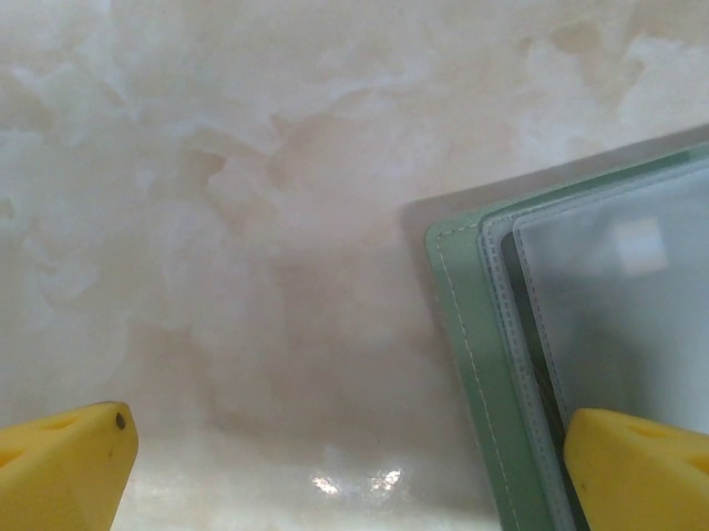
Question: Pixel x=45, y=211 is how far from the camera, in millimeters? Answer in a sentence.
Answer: Pixel x=45, y=211 lies at roughly 127 mm from the camera.

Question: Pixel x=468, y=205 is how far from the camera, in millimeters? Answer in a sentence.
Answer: Pixel x=468, y=205 lies at roughly 105 mm from the camera.

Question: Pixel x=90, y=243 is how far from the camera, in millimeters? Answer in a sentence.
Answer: Pixel x=90, y=243 lies at roughly 125 mm from the camera.

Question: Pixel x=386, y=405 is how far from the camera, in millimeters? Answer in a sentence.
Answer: Pixel x=386, y=405 lies at roughly 110 mm from the camera.

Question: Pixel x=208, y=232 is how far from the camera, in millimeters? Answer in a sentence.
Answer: Pixel x=208, y=232 lies at roughly 118 mm from the camera.

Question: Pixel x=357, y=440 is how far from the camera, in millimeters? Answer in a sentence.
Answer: Pixel x=357, y=440 lies at roughly 112 mm from the camera.

